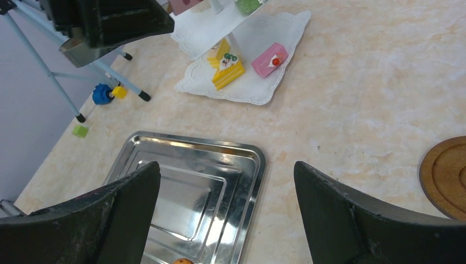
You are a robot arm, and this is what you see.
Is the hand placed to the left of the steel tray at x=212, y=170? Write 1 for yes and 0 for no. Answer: 0
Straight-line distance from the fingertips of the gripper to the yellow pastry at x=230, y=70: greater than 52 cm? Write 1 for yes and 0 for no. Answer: 0
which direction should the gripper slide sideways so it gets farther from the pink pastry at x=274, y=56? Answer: left
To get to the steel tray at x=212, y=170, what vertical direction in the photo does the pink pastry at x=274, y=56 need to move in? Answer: down
